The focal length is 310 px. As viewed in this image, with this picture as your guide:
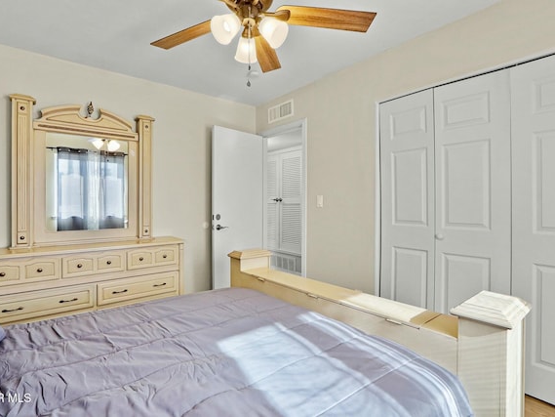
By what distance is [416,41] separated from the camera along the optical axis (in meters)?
2.40

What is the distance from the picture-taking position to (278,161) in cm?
550

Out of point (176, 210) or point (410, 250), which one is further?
point (176, 210)

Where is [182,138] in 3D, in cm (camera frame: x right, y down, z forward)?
(-107, -79, 347)

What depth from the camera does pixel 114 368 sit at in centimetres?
103

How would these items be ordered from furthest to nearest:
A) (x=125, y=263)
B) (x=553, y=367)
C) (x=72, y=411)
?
(x=125, y=263), (x=553, y=367), (x=72, y=411)

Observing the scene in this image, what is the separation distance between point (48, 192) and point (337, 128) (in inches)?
106

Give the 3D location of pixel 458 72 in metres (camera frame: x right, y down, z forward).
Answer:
(1.28, -0.96, 2.19)

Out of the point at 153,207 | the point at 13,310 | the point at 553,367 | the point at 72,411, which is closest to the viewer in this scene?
the point at 72,411

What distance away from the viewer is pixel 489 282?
6.78ft

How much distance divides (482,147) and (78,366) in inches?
97.8

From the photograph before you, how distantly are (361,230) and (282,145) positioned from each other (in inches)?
110

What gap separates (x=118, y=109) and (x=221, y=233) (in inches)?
65.5

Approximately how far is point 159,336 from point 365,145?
2.25 metres

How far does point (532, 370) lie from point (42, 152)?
3939 millimetres

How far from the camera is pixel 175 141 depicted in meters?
3.42

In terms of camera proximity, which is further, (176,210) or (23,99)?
(176,210)

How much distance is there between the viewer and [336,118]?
3030mm

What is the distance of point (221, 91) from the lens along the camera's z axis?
352 cm

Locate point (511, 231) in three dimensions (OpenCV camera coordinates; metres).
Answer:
(1.49, 0.15, 1.97)

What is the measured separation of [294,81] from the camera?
322 cm

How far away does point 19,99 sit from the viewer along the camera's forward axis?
2501mm

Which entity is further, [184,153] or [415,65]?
[184,153]
